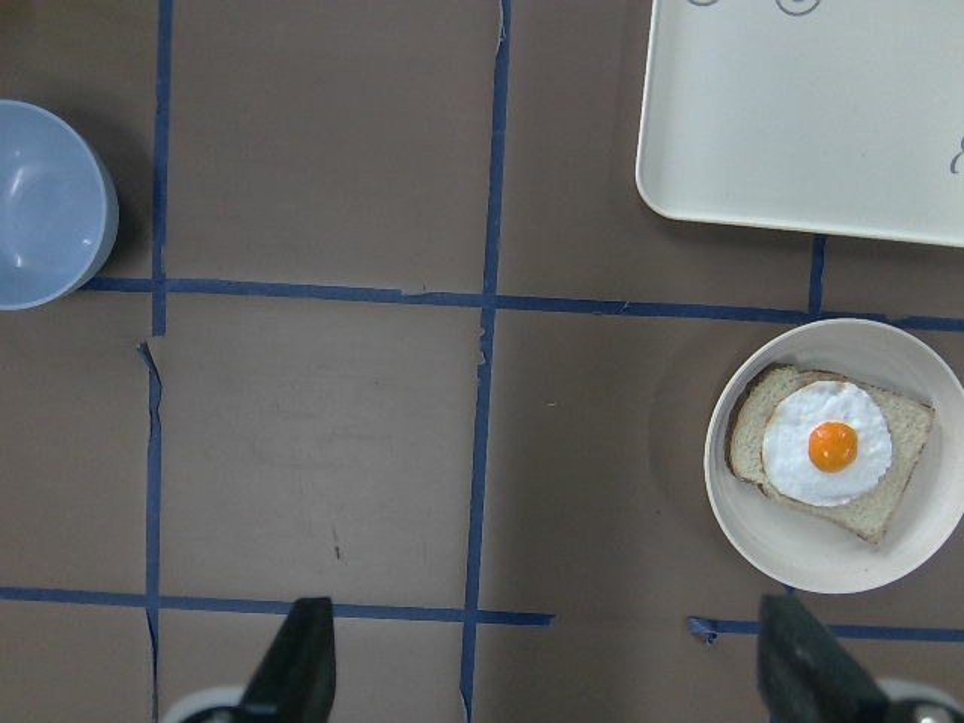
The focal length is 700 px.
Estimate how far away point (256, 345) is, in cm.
51.4
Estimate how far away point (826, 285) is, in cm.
51.6
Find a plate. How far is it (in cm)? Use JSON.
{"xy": [808, 553], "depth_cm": 52.0}
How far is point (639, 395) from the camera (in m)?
0.520
